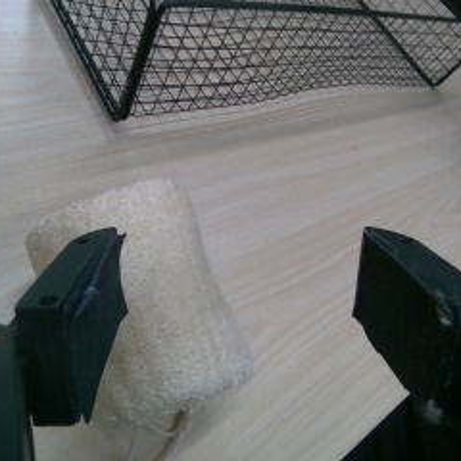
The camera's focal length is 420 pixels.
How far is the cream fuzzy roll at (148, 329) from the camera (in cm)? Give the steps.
True size ≈ 7.4 cm
Opposite edges: (97, 196), (180, 409)
Apparent size = sqrt((180 - 97)^2 + (409 - 196)^2) = 229 px
Depth = focal length * true size / apparent size = 420 * 7.4 / 229 = 13.6 cm
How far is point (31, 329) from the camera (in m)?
0.069
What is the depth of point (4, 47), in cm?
24.2
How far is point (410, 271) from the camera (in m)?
0.078
